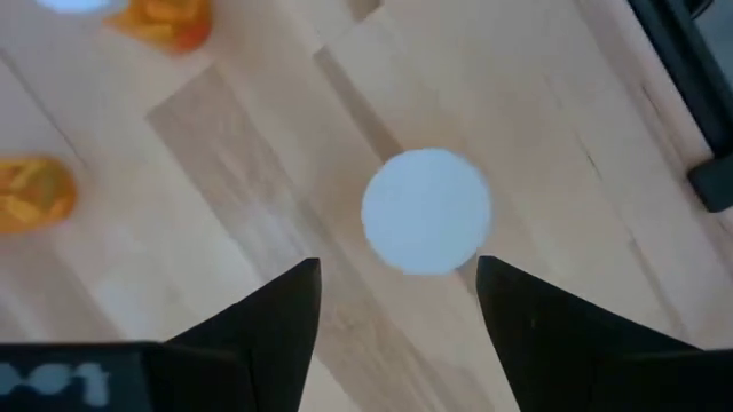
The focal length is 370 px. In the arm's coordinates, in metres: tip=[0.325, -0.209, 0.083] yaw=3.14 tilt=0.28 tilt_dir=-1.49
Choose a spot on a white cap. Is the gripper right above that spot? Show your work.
White cap: at (426, 212)
Going straight down, the gripper lands at: (399, 257)
Gap right in the picture ~ 0.010 m
Gap up in the picture ~ 0.016 m
Picture right, in the arm's axes = (cos(yaw), sin(yaw)) = (cos(3.14), sin(3.14)) = (-1.000, 0.002)
Picture up, in the arm's axes = (-sin(yaw), cos(yaw)) = (-0.002, -1.000)
Move = gap right * picture right + gap up * picture up = 0.010 * (-1.000, 0.002) + 0.016 * (-0.002, -1.000) = (-0.010, -0.016) m
Target = tip + move = (0.325, -0.209) + (-0.010, -0.016) = (0.315, -0.225) m
Length of the move = sqrt((-0.010)**2 + (-0.016)**2) = 0.019 m
Lined up (within 0.02 m)? 0.019 < 0.02, so yes
